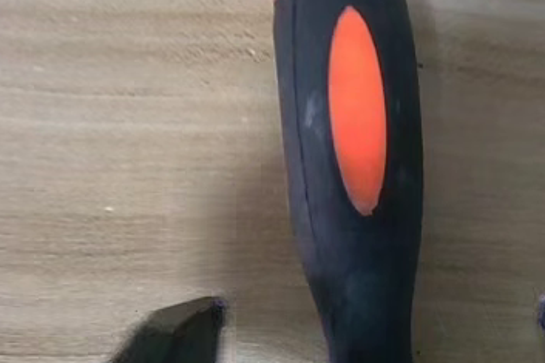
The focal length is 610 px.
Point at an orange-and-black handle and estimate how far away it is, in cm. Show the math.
Position in the image: (360, 203)
Endpoints: (290, 194), (422, 181)
Size in the image = √((422 - 290)² + (194 - 181)²) = 133 px
Real size ≈ 2.3 cm
Depth = focal length · real size / size in the image = 610 · 2.3 / 133 = 10.5 cm
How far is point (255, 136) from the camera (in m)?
0.123
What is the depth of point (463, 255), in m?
0.124
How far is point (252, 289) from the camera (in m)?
0.124
